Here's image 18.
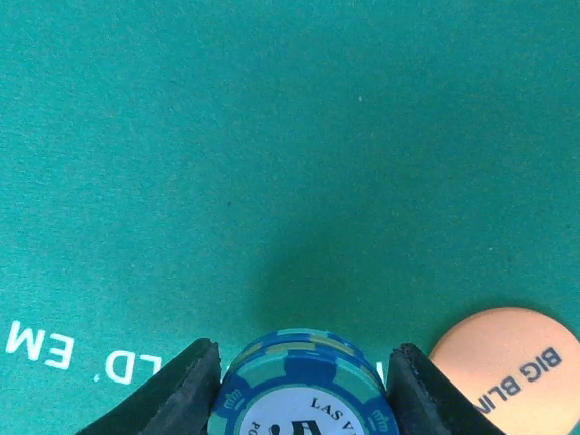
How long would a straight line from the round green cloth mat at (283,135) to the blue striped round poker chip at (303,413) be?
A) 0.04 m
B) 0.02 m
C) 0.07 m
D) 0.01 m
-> C) 0.07 m
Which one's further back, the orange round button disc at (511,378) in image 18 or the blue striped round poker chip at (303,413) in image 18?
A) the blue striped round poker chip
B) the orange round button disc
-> B) the orange round button disc
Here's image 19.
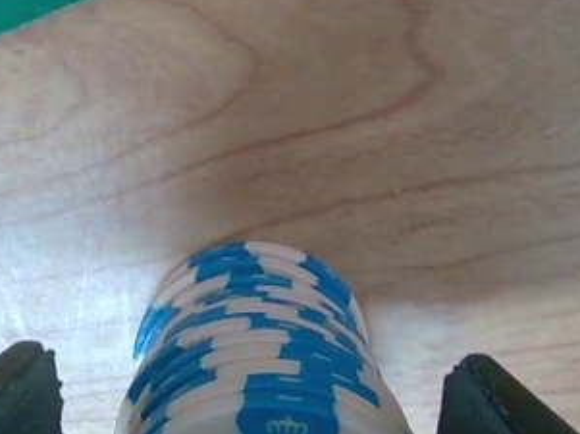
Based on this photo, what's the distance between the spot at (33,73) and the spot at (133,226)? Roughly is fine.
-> 0.03 m
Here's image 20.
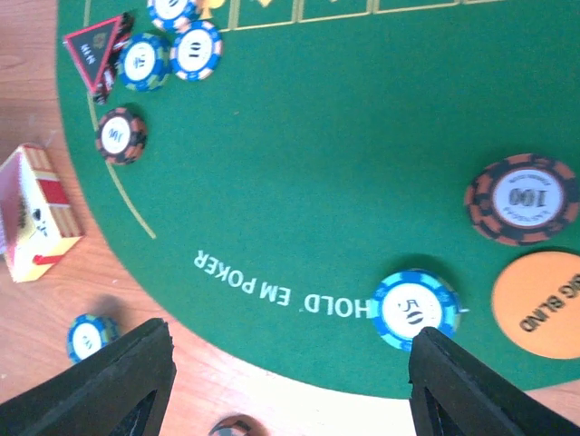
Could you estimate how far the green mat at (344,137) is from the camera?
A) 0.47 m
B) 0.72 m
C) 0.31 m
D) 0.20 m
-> D) 0.20 m
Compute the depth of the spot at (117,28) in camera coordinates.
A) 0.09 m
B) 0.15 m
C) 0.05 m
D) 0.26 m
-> D) 0.26 m
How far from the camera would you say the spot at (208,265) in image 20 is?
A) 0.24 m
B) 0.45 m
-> A) 0.24 m
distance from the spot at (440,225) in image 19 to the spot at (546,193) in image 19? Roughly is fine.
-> 0.02 m
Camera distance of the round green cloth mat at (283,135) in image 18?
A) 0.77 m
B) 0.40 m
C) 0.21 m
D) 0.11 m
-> D) 0.11 m
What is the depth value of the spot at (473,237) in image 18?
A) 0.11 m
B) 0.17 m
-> A) 0.11 m
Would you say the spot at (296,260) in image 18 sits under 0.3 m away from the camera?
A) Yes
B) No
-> A) Yes
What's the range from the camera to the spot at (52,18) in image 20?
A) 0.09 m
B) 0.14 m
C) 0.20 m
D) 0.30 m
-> D) 0.30 m
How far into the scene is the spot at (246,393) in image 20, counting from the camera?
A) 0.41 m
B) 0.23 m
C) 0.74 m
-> B) 0.23 m
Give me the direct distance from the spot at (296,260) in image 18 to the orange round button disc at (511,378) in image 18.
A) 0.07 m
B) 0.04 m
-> A) 0.07 m
